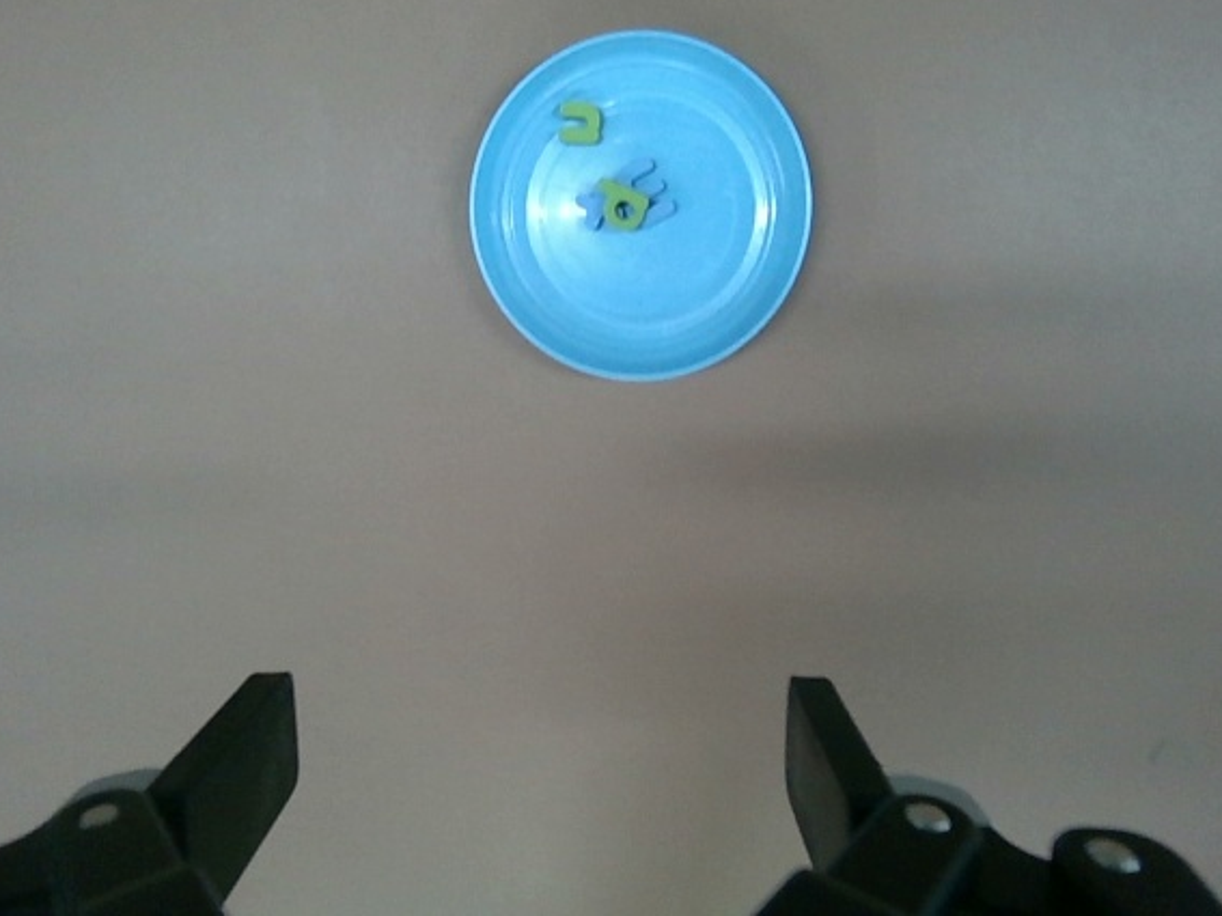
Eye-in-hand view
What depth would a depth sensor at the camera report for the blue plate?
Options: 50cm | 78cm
50cm

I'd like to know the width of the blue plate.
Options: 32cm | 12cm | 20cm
20cm

